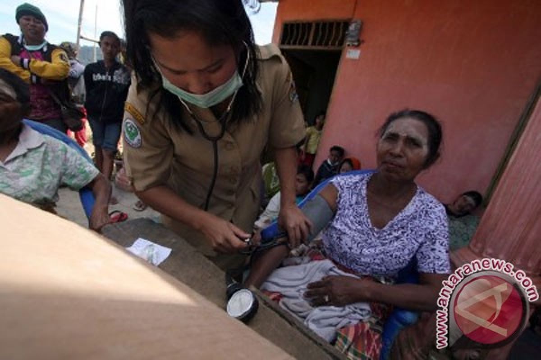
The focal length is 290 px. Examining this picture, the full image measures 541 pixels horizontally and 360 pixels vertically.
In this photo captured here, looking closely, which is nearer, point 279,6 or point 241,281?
point 241,281

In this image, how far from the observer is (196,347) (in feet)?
0.83

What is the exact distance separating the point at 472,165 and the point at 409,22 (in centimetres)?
187

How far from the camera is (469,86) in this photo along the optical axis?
307cm

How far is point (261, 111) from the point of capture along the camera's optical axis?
117 centimetres

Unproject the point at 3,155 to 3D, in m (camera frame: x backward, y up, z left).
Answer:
(-1.39, 0.12, 1.26)

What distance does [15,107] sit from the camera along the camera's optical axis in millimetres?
1353

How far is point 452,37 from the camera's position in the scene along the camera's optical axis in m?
3.17

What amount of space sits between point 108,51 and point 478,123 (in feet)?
13.1

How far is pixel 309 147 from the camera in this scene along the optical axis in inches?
205

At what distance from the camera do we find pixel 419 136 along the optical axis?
138 cm

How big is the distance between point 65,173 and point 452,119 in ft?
11.7

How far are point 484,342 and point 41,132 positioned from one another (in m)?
2.24

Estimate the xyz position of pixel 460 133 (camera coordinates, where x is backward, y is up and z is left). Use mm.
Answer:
(-3146, 494, -2027)

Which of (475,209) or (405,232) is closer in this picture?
(405,232)

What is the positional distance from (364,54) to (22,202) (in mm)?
4286

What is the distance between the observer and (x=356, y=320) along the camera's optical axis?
1.15m

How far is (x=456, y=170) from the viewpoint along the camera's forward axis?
3.18 metres

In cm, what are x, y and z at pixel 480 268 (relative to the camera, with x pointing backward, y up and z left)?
(-106, -32, -76)

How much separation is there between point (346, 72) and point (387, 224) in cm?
347

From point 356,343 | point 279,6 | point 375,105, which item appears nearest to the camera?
point 356,343

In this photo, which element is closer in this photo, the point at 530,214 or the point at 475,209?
the point at 530,214

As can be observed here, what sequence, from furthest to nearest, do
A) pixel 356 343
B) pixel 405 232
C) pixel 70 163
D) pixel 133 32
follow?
1. pixel 70 163
2. pixel 405 232
3. pixel 356 343
4. pixel 133 32
